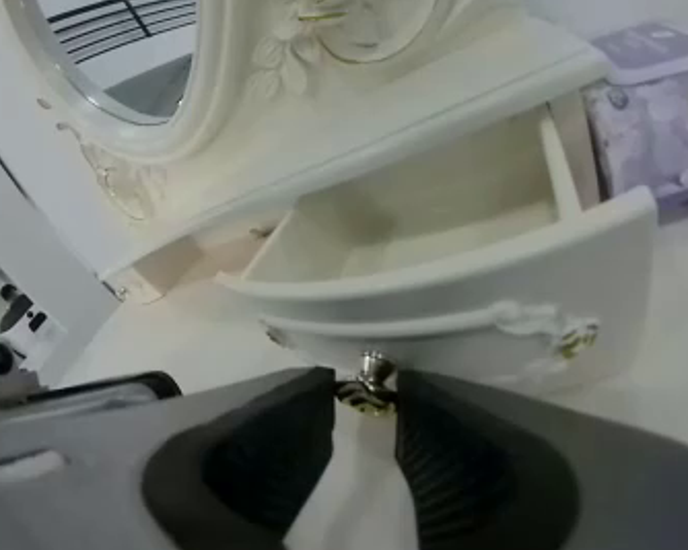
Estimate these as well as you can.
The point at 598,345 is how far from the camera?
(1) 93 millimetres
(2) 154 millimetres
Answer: (1) 93 millimetres
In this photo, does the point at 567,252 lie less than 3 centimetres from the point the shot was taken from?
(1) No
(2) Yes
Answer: (1) No
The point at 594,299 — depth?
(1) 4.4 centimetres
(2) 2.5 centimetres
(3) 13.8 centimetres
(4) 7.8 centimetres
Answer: (4) 7.8 centimetres
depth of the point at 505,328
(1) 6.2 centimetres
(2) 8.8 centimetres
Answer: (2) 8.8 centimetres
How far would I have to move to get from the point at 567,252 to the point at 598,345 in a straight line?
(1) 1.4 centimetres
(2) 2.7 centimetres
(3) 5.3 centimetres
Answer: (3) 5.3 centimetres
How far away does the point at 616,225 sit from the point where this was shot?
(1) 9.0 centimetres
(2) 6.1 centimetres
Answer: (2) 6.1 centimetres
